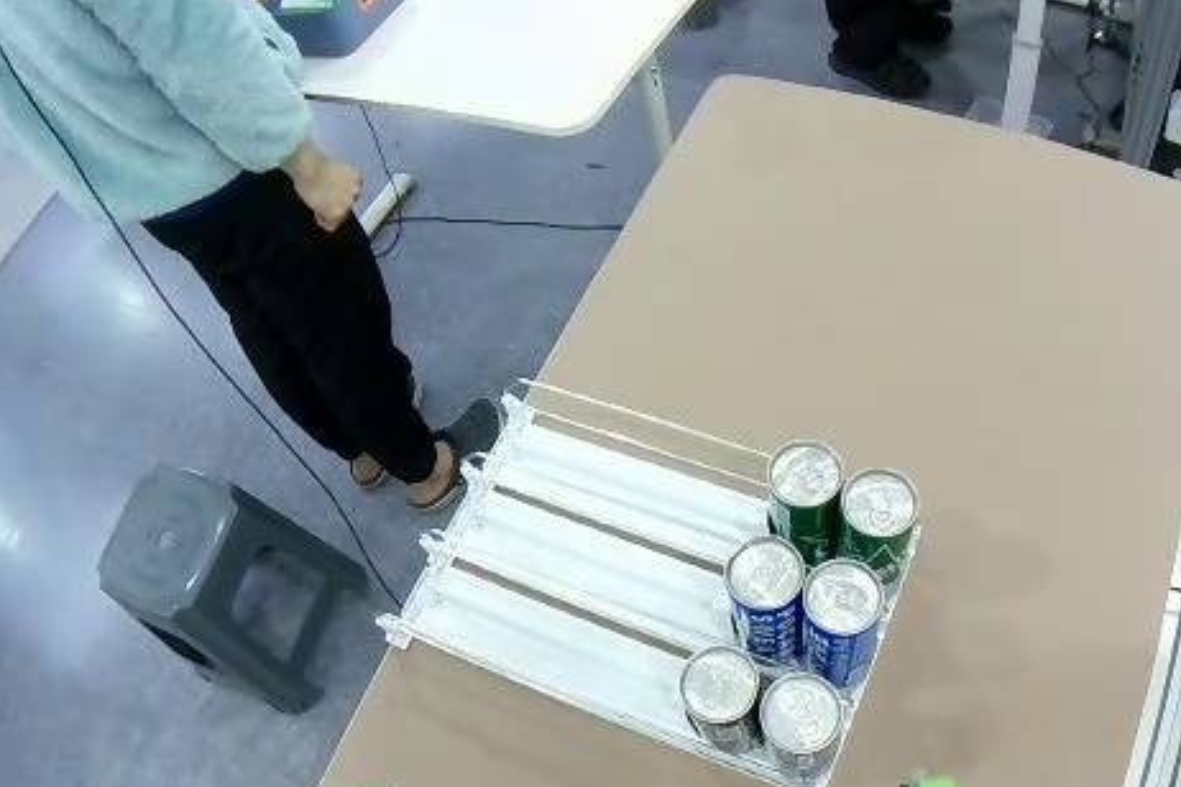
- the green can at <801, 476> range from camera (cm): 61.3
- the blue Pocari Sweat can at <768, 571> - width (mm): 44
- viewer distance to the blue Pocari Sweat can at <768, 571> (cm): 58.5
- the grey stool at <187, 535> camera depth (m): 1.424
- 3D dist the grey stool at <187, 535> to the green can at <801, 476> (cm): 120.7
